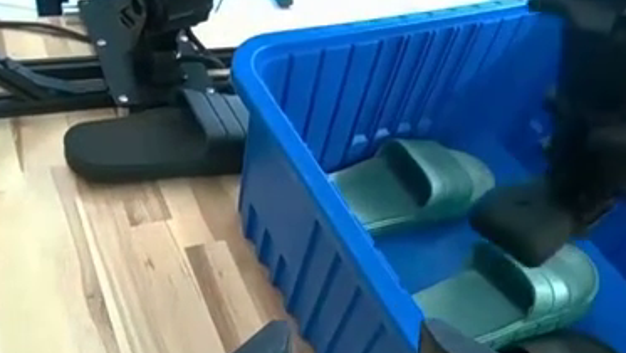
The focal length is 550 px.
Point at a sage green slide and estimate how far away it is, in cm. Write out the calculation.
Pixel: (418, 187)
Opposite edges: (404, 140), (421, 224)
Apparent size = √((421 − 404)² + (224 − 140)²) = 86 px
Physical size ≈ 9.6 cm
Distance = focal length × physical size / apparent size = 550 × 9.6 / 86 = 61.4 cm
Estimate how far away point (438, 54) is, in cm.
56.2
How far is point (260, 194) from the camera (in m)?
0.500
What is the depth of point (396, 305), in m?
0.332
